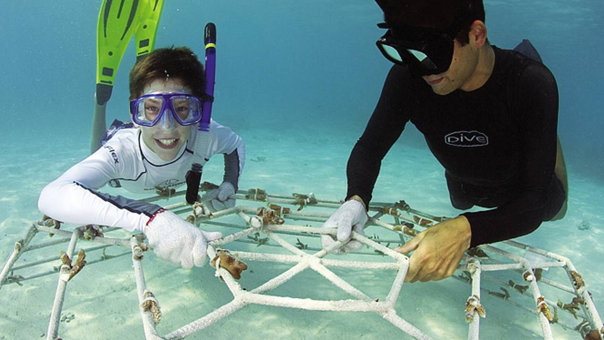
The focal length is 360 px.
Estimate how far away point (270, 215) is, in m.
0.674
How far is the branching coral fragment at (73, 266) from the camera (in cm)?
52.6
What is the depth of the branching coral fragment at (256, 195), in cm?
91.4
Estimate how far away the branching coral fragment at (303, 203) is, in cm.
90.2
